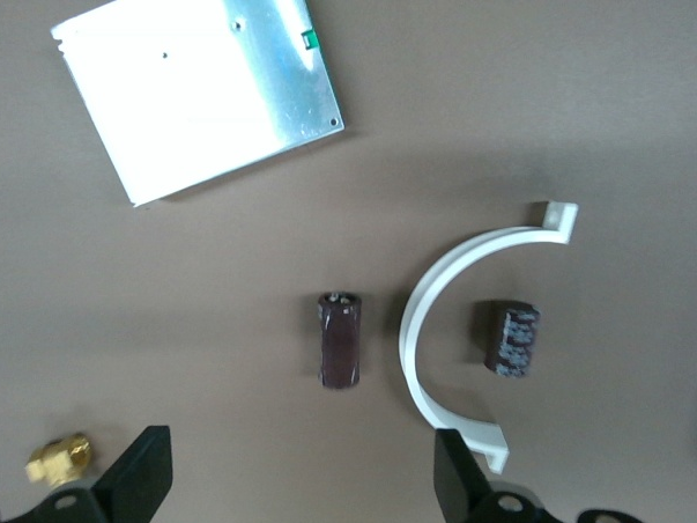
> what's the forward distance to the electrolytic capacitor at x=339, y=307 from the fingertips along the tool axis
0.129 metres
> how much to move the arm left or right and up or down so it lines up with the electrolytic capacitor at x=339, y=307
right 0.016 metres and up 0.035 metres
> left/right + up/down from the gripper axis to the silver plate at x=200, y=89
left 0.060 metres and up 0.159 metres
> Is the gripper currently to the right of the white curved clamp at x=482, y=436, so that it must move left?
no
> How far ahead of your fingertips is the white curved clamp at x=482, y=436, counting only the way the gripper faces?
0.158 metres
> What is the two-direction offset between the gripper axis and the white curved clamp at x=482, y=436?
right 0.121 metres and down 0.065 metres
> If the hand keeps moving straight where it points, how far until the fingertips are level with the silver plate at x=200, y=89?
0.089 metres
